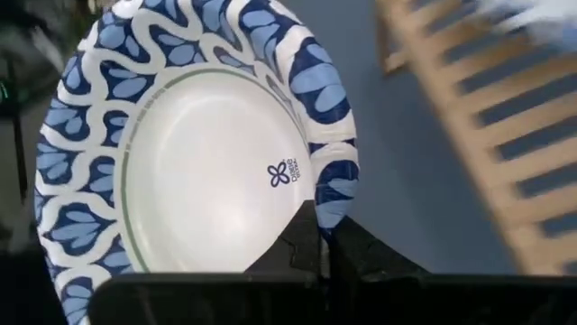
Need the camera-distance difference: the surface at x=360, y=35 minus the surface at x=169, y=268. Round it.
28 cm
What's the z-distance of the surface at x=221, y=41 from the camera? Round it.
12 cm
Checking: how far is the surface at x=447, y=270 from my camera right now? Round it.
34 cm
How much greater is the camera distance to the surface at x=410, y=143 than to the surface at x=230, y=203? Round it.
23 cm
How long would a straight line from the surface at x=360, y=35 to the surface at x=221, y=41 be? Round it.
36 cm
Estimate the true distance between the surface at x=230, y=203 and the surface at x=286, y=193. Round it.
3 cm
How far back from the lens is the surface at x=286, y=193? Round it.
13 cm
Between the surface at x=410, y=143 and the surface at x=169, y=268, what's the distance? Round it.
32 cm
